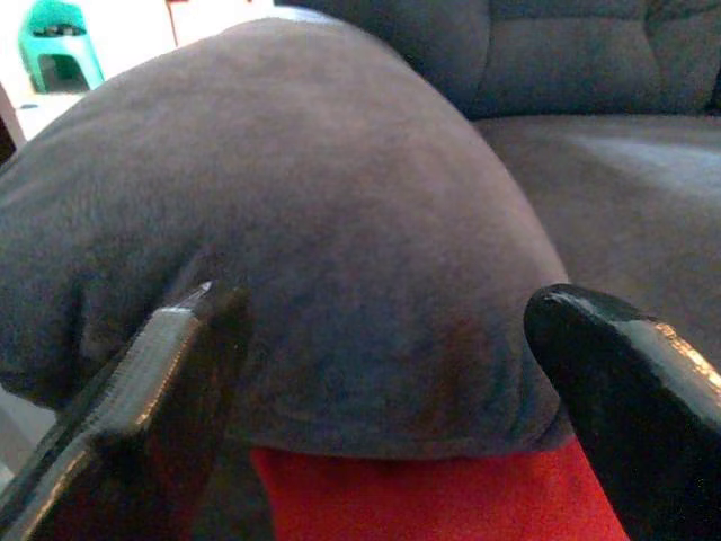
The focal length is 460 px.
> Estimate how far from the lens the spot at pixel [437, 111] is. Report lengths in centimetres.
about 25.9cm
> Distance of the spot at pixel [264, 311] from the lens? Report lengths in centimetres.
about 14.3cm
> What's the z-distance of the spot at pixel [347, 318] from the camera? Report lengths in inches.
about 5.7in
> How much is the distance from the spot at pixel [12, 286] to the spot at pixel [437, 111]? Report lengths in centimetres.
about 21.5cm
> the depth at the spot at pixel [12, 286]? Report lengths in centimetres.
about 14.0cm
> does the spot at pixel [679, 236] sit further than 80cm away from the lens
no
